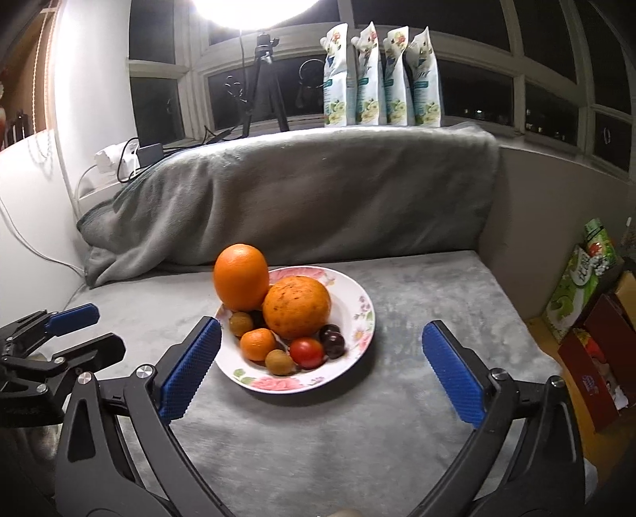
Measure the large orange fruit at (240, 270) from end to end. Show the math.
Physical span: about 7.3 cm
Opposite edges: (240, 243), (240, 311)
Span in the image = 311 - 243 = 68 px
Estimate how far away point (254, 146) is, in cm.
29.9
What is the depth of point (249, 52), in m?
0.757
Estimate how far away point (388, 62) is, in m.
0.360
